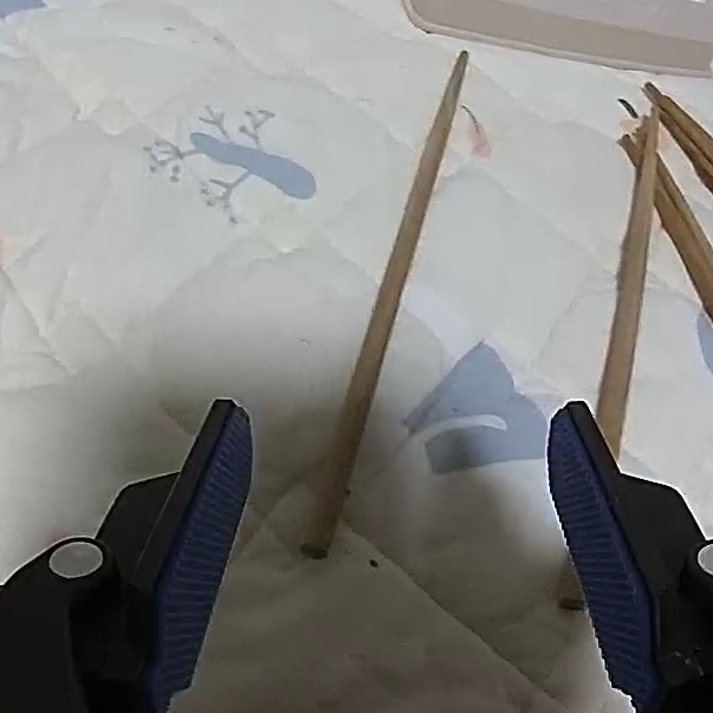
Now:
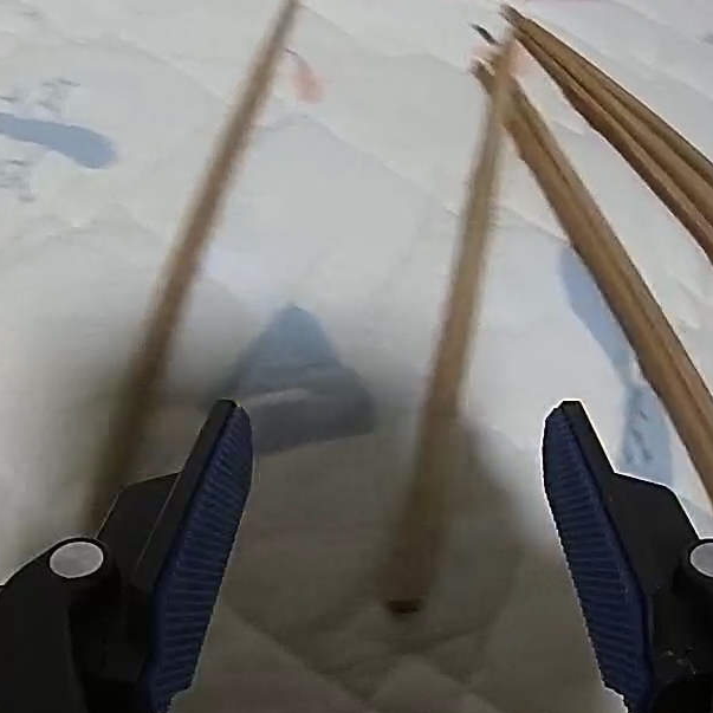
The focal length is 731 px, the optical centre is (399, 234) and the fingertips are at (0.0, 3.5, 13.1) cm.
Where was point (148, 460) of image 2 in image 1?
[363, 470]
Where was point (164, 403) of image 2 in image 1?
[373, 422]
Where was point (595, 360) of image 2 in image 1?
out of view
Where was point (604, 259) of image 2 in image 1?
out of view
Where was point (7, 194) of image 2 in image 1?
[214, 213]
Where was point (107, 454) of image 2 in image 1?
[327, 465]
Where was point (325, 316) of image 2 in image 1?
[507, 355]
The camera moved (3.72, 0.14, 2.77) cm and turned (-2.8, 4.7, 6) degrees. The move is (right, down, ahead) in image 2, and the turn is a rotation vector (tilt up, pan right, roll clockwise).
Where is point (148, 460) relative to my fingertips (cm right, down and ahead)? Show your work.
Same point in image 1: (363, 470)
Lens distortion: too large to triangulate
Estimated depth ~ 14.8 cm
Right of the camera ~ -5.5 cm
Down from the camera ~ 5.0 cm
From the fingertips = (right, down, depth) - fingertips = (-5.5, 5.0, 14.8) - (0.0, 3.5, 13.1) = (-5.5, 1.5, 1.7) cm
Between the fingers? no
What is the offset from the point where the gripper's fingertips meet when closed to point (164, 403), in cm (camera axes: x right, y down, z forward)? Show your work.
Same point in image 1: (373, 422)
Lens distortion: too large to triangulate
Estimated depth ~ 15.9 cm
Right of the camera ~ -5.4 cm
Down from the camera ~ 3.9 cm
From the fingertips = (right, down, depth) - fingertips = (-5.4, 3.9, 15.9) - (0.0, 3.5, 13.1) = (-5.4, 0.4, 2.8) cm
Between the fingers? no
